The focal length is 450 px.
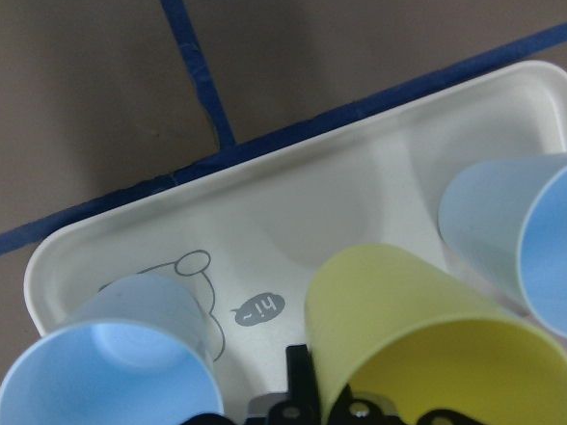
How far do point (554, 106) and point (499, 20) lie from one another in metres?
0.06

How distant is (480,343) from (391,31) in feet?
0.52

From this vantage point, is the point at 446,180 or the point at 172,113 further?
the point at 446,180

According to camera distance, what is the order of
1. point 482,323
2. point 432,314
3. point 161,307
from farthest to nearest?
1. point 161,307
2. point 482,323
3. point 432,314

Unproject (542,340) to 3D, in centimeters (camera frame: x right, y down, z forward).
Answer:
(7.9, 3.9, 13.7)

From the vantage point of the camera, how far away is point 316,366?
139mm

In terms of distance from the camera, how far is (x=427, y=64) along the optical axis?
0.24 metres

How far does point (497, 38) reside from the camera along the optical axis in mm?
240

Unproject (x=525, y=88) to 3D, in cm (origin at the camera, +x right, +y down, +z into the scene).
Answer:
(13.0, -6.7, 24.3)

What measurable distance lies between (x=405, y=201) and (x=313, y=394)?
0.467 feet

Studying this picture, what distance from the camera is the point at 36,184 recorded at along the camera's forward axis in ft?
0.70

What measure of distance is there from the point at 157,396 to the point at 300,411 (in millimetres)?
124

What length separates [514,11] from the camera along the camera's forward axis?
23.9cm

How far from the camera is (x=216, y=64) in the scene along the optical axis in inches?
8.63

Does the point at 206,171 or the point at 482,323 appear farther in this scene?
the point at 206,171

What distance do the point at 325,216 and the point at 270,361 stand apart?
8.7cm

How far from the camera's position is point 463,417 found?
0.11 meters

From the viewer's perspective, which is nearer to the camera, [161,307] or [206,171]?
[161,307]

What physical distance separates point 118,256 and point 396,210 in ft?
0.48

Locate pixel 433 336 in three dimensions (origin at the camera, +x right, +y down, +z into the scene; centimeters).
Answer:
(5.8, 4.8, 17.4)

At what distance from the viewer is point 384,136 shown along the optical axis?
0.23m

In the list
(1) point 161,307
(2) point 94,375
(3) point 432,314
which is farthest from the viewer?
(2) point 94,375

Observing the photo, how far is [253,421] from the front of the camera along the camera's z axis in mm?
116
